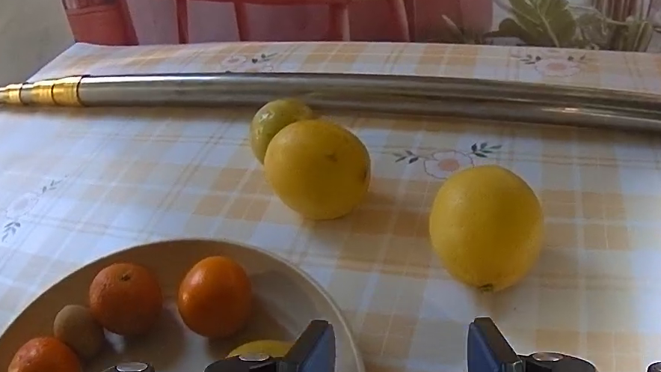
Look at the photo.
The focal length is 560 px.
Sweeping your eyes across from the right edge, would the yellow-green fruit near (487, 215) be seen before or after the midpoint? before
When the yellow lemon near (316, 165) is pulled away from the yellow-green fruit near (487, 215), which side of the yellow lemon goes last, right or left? right
